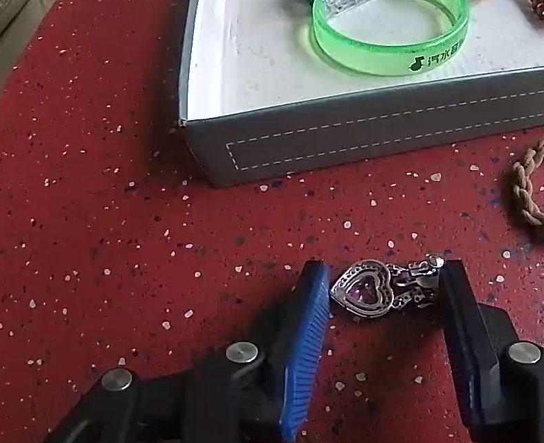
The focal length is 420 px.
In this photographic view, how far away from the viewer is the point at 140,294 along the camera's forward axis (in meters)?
0.148

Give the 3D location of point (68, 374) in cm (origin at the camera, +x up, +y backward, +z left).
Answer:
(-5.8, -14.0, 8.0)

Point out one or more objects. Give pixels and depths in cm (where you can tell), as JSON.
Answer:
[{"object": "grey tray", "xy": [449, 114], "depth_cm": 13.1}, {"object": "brown braided band", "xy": [518, 193]}, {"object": "red speckled table", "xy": [106, 175], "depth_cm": 18.0}, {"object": "silver heart charm", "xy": [363, 293], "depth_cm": 12.8}]

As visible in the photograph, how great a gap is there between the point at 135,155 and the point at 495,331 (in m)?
0.157

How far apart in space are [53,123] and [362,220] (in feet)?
0.576

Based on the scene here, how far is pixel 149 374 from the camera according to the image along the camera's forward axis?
0.134m

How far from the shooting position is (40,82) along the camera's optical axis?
233mm

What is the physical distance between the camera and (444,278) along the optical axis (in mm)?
105

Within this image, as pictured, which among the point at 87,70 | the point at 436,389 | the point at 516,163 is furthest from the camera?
the point at 87,70

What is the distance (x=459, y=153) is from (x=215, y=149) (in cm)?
9.0

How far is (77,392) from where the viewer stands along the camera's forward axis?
13.6 centimetres

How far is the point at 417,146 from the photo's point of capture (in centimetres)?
14.8

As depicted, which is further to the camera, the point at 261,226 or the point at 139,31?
the point at 139,31

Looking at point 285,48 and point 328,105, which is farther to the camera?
point 285,48

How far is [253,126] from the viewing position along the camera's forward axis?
13.1 cm

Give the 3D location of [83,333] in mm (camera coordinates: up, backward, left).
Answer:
(-43, -146, 73)

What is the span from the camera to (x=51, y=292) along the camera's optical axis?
158 mm

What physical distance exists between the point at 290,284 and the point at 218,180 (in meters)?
0.047
